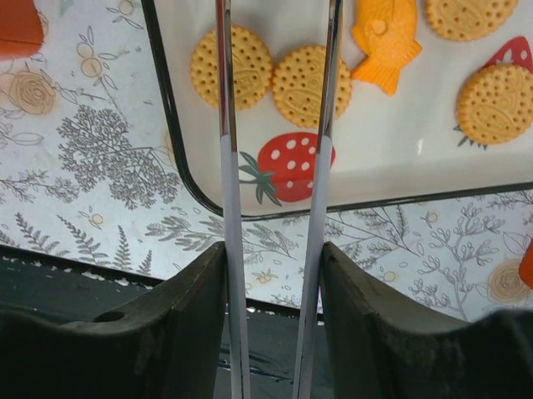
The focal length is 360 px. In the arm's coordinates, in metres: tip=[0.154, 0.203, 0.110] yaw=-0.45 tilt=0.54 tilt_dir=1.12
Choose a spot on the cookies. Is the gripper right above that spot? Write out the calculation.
Cookies: pixel (311, 84)
Spot straight below the gripper: (275, 183)
Gap right in the picture ≈ 0.022 m
Gap up in the picture ≈ 0.063 m
Picture right, in the arm's axes = (cos(yaw), sin(yaw)) = (cos(-0.45), sin(-0.45)) = (0.900, -0.435)
Picture up, in the arm's axes = (-sin(yaw), cos(yaw)) = (0.435, 0.900)
Move = gap right × picture right + gap up × picture up = 0.022 × (0.900, -0.435) + 0.063 × (0.435, 0.900) = (0.047, 0.047) m
Target = tip + move = (0.154, 0.203) + (0.047, 0.047) = (0.201, 0.250) m
Length of the move = √(0.047² + 0.047²) = 0.066 m
Lined up (within 0.02 m)? 0.066 ≥ 0.02, so no
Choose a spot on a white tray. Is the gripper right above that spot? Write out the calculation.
White tray: pixel (420, 168)
Spot straight below the gripper: (275, 183)
Gap right in the picture ≈ 0.099 m
Gap up in the picture ≈ 0.008 m
Picture right, in the arm's axes = (cos(yaw), sin(yaw)) = (cos(-0.45), sin(-0.45)) = (0.900, -0.435)
Picture up, in the arm's axes = (-sin(yaw), cos(yaw)) = (0.435, 0.900)
Move = gap right × picture right + gap up × picture up = 0.099 × (0.900, -0.435) + 0.008 × (0.435, 0.900) = (0.093, -0.036) m
Target = tip + move = (0.154, 0.203) + (0.093, -0.036) = (0.247, 0.167) m
Length of the move = √(0.093² + (-0.036)²) = 0.100 m
Lined up (within 0.02 m)? 0.100 ≥ 0.02, so no
